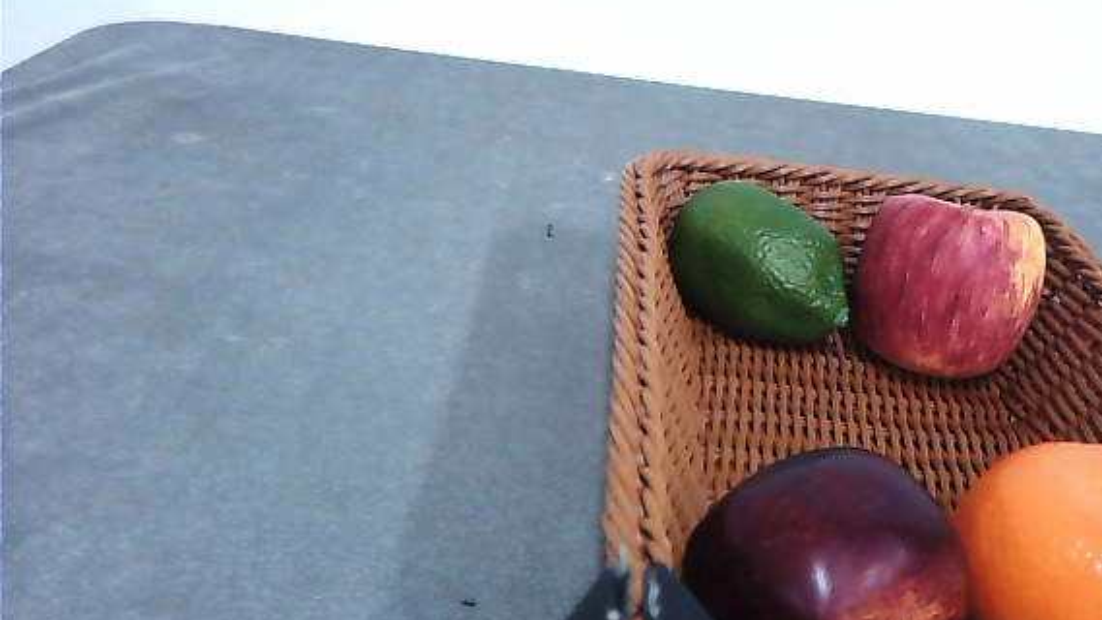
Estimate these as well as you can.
Which way would a fan aimed from the red apple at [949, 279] at the green lime-like fruit at [756, 264] push the air, right or left as seen by the camera?
Answer:
left
If tape were laid horizontally from the left edge of the picture, which would it reach only using more tape, the green lime-like fruit at [756, 264] or the red apple?
Answer:
the red apple
